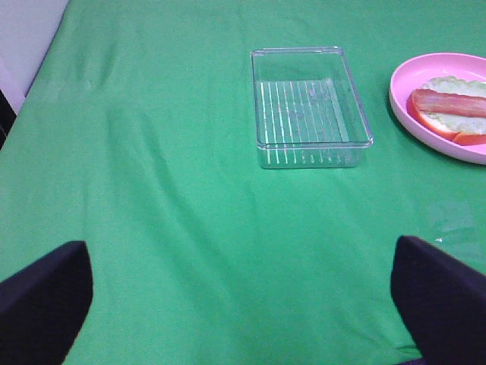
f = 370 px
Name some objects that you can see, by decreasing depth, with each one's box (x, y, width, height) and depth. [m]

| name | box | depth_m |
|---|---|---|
| pink plate | [389, 52, 97, 112] | 0.561 |
| bacon strip | [411, 89, 75, 29] | 0.502 |

